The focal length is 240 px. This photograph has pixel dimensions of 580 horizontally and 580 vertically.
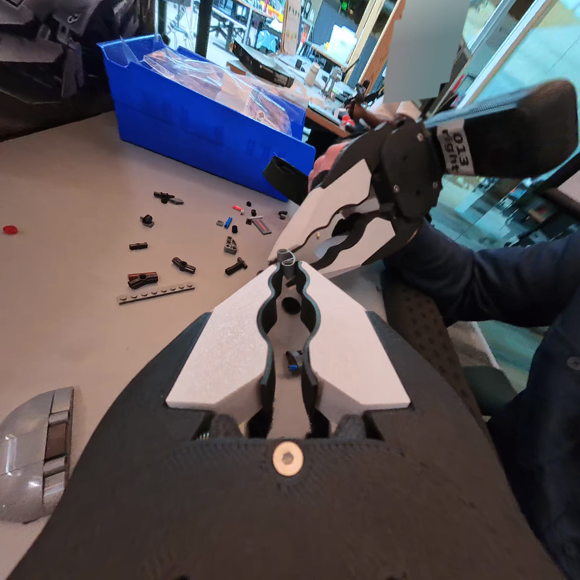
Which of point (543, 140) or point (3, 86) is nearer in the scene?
point (543, 140)

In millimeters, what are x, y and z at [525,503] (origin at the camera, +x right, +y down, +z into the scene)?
(256, 232, 264)

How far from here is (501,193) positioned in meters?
3.520

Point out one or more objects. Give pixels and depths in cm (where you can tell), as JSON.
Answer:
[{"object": "small grey connector", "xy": [286, 262]}, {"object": "blue bin", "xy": [204, 125], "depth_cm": 33.8}, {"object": "beige table", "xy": [62, 345], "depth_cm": 17.3}, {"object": "long grey plate", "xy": [155, 295], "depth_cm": 22.3}]

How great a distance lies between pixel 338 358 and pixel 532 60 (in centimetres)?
499.7

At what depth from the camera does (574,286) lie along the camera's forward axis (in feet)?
0.999

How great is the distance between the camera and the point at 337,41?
4443mm

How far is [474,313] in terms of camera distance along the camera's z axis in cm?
41.5

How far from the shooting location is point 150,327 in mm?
206

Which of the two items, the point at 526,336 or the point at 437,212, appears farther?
the point at 437,212

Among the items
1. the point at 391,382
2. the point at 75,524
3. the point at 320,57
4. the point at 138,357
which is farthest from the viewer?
the point at 320,57

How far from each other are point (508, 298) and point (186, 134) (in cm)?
53.2

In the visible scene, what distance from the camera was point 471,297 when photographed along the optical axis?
404 millimetres

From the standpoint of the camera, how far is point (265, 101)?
1.204 feet

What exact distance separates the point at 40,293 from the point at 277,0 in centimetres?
616.8

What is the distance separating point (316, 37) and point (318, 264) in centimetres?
633.5

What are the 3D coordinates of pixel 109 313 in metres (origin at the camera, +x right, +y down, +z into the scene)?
(-0.148, 0.019, 0.200)

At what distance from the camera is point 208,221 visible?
1.059 ft
